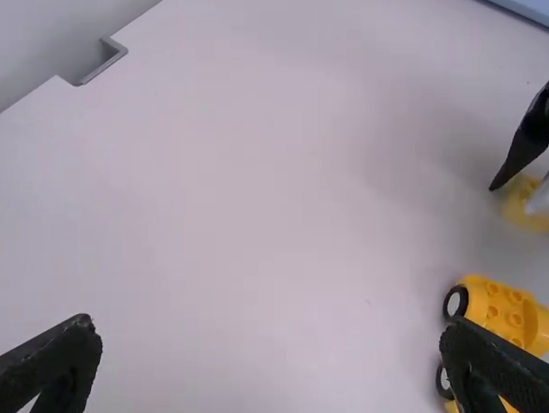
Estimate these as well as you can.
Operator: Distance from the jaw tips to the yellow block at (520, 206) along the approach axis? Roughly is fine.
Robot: About 20 centimetres.
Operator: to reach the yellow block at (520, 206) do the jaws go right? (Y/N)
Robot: Y.
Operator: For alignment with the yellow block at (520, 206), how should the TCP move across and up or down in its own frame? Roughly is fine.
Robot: Right: 22 centimetres and down: 6 centimetres.
